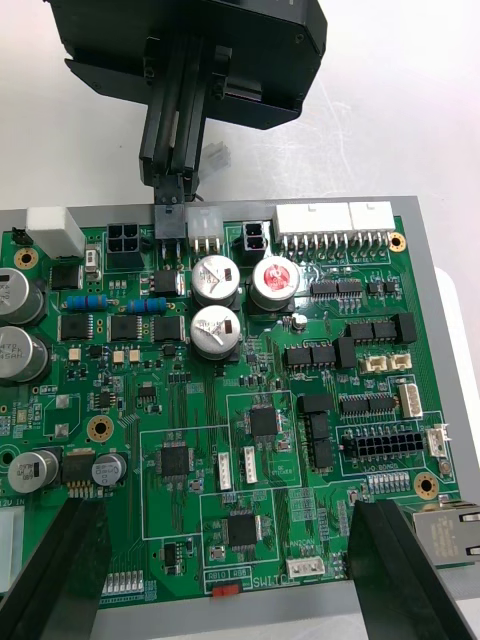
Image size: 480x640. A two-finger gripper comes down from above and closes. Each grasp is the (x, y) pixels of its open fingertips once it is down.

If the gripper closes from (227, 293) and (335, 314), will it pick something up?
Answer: No

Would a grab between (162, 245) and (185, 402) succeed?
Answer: No

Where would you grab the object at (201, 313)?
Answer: [[198, 231], [230, 404]]

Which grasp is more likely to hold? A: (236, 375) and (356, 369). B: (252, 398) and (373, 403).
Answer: B

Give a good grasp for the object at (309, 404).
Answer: [[269, 411], [357, 401]]

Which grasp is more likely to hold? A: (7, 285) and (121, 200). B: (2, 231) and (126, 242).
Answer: B

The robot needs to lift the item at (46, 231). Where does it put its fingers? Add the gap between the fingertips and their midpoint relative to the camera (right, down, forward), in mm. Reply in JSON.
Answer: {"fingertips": [[62, 181], [71, 307]], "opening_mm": 55, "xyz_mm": [-66, -31, 154]}

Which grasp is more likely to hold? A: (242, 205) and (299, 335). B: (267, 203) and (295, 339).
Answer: A

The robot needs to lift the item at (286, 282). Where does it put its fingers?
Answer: [[244, 198], [291, 347]]

